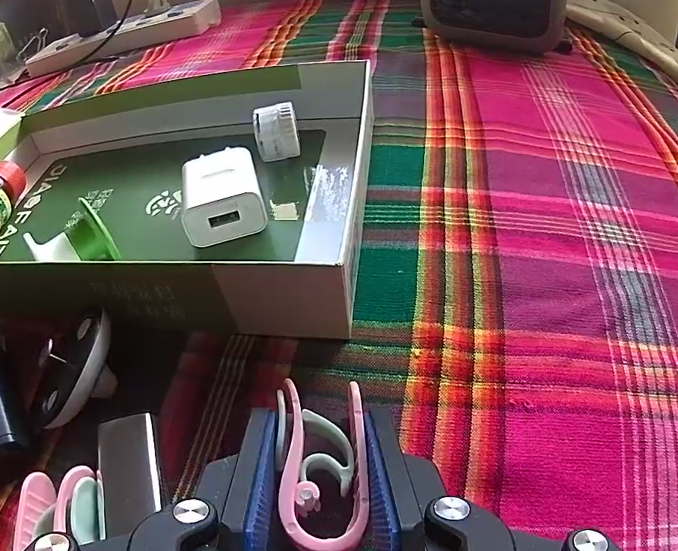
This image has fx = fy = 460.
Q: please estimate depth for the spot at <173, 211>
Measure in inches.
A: ~8.0 inches.
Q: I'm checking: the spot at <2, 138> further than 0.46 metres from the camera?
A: No.
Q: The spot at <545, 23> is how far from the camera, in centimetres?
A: ~28.6 centimetres.
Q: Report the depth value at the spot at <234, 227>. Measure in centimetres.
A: ~18.2 centimetres.
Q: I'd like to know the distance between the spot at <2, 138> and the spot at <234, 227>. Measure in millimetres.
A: ~203 millimetres.
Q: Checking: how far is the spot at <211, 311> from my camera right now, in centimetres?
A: ~14.5 centimetres.
